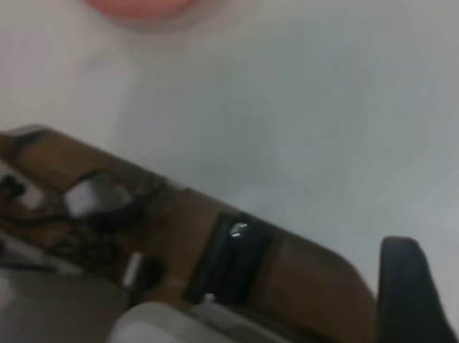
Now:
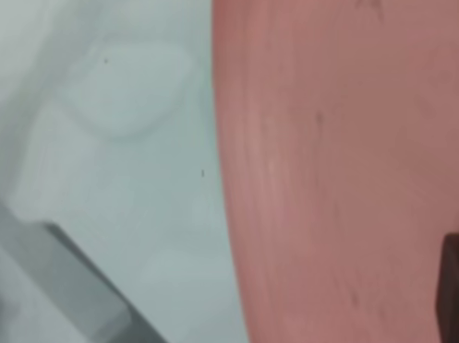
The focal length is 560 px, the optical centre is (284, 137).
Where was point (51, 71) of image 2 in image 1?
[15, 3]
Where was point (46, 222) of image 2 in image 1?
[28, 124]
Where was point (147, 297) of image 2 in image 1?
[150, 158]
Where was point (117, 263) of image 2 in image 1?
[116, 140]
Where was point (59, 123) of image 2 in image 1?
[32, 44]
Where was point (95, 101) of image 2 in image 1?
[73, 24]
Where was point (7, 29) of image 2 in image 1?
out of view
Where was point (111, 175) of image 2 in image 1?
[99, 78]
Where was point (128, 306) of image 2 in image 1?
[133, 168]
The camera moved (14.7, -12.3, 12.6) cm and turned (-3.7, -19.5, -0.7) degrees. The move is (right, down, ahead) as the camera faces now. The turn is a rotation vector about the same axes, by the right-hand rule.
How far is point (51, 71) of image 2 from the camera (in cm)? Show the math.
Same point in image 1: (15, 3)
Lens distortion: small
Corrected for the turn = (15, 3) rotated by (3.7, 19.5, 0.7) degrees = (223, -24)
Shift in x = 223 - 51 = 172 px
Pixels from centre = 223 - 284 = -61 px
Depth = (focal length * move right - pixels from centre * move ahead) / shift = (560 * 14.7 - (-61) * 12.6) / 172 = (8232 - (-768.6)) / 172 = 9000.6 / 172 = 52.3 cm
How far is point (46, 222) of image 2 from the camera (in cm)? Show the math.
Same point in image 1: (28, 124)
Lens distortion: small
Corrected for the turn = (28, 124) rotated by (3.7, 19.5, 0.7) degrees = (234, 88)
Shift in x = 234 - 46 = 188 px
Pixels from centre = 234 - 284 = -50 px
Depth = (focal length * move right - pixels from centre * move ahead) / shift = (560 * 14.7 - (-50) * 12.6) / 188 = (8232 - (-630)) / 188 = 8862 / 188 = 47.1 cm
